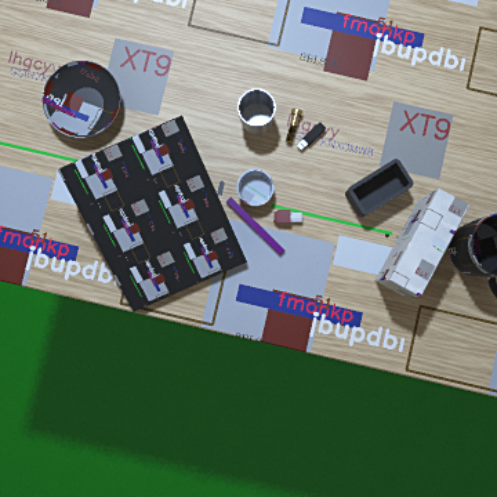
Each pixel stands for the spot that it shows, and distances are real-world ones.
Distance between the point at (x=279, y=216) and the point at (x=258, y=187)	4.9 cm
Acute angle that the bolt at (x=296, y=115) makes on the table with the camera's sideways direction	75°
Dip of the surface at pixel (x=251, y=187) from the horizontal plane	1°
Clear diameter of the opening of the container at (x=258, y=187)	4.3 cm
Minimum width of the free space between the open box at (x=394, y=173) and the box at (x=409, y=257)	2.0 cm
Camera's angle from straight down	4°
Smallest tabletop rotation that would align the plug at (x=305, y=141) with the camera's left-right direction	44°
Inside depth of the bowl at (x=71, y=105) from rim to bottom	2.4 cm
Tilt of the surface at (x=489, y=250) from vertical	90°
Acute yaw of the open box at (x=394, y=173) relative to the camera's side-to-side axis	32°
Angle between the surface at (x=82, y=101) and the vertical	90°
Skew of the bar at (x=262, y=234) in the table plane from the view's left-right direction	45°
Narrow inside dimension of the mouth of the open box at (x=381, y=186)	3.2 cm
